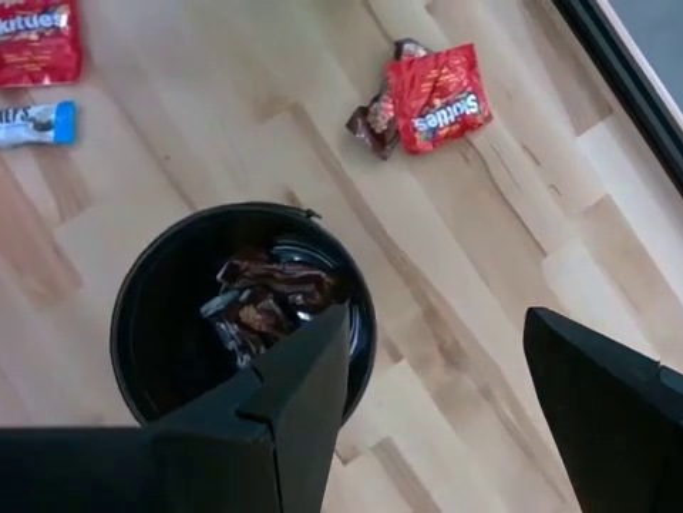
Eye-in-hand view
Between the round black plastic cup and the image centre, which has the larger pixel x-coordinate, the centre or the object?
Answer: the centre
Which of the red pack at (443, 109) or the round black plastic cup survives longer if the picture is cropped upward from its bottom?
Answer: the red pack
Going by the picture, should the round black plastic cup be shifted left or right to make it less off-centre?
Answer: right
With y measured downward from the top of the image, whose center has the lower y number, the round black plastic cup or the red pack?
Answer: the red pack
